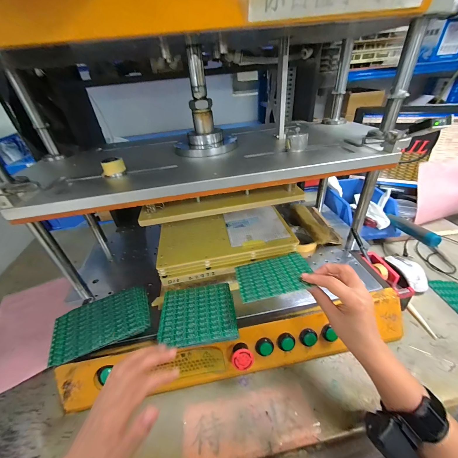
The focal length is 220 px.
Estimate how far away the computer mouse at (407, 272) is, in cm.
55.5
